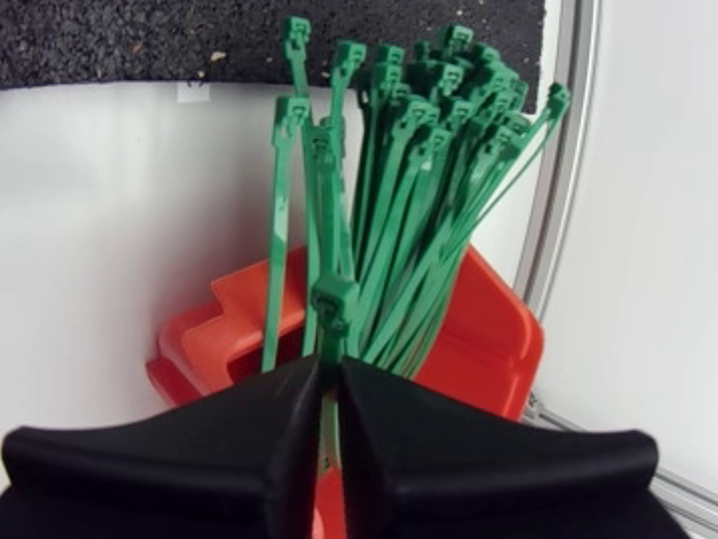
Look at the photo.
Let me know the depth of the point at (x=483, y=89). Use m. Answer: 0.136 meters.
Can you see a red box? Answer: Yes.
Distance from the point at (x=300, y=37) to the point at (x=87, y=361) in m? Answer: 0.157 meters.
